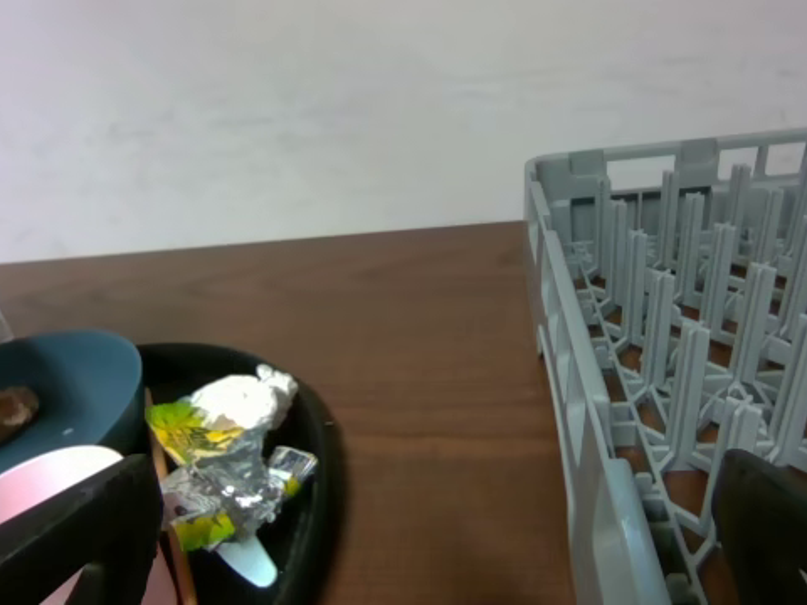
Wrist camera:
Question: If an object sitting exactly at the photo's centre swapped places with the pink cup seen at [41, 478], which way would that object move, left or right?
Answer: Left

Question: If I pad the canvas so the light blue bowl seen at [78, 367] ends up centred, which side needs the extra padding, right or left?
Answer: Left

Question: From the wrist camera's view, if the gripper slides right, is it moving toward or away from the pink cup seen at [41, 478]?
Answer: Away from

